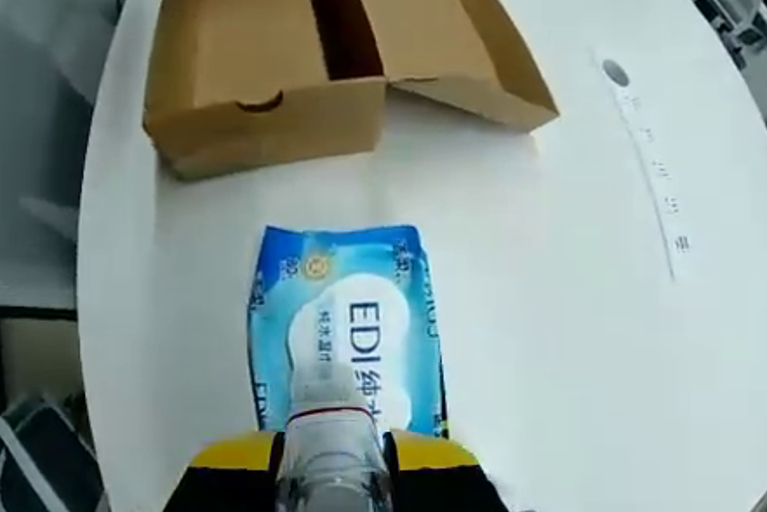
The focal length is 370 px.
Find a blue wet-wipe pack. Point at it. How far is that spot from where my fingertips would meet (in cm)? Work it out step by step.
Where the fingertips would meet: at (362, 421), depth ≈ 12.8 cm
Blue wet-wipe pack: at (340, 296), depth ≈ 22.2 cm
Ahead = object depth - fingertip depth = 22.2 - 12.8 = 9.4 cm
Right of the fingertips ≈ -0.6 cm
Down from the fingertips ≈ -4.0 cm
Distance = sqrt(ahead^2 + right^2 + down^2) = sqrt(9.4^2 + (-0.6)^2 + (-4.0)^2) = 10.2 cm
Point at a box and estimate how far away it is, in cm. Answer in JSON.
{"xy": [301, 9], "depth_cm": 31.1}
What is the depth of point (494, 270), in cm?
26.0
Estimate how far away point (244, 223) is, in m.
0.274
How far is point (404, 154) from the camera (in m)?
0.279
